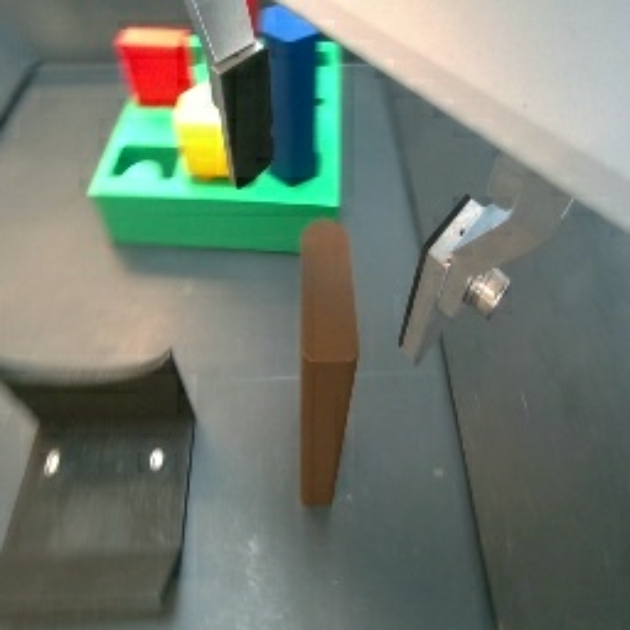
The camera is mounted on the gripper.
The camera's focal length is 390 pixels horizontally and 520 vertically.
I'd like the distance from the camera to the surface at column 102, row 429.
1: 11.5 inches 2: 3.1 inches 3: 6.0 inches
1
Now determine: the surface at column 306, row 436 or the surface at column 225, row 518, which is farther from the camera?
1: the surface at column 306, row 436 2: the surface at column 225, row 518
2
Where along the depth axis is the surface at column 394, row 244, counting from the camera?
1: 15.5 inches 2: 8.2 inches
1
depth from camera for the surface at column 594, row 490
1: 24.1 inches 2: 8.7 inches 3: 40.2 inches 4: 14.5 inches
2
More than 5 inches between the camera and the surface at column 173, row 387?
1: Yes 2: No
1
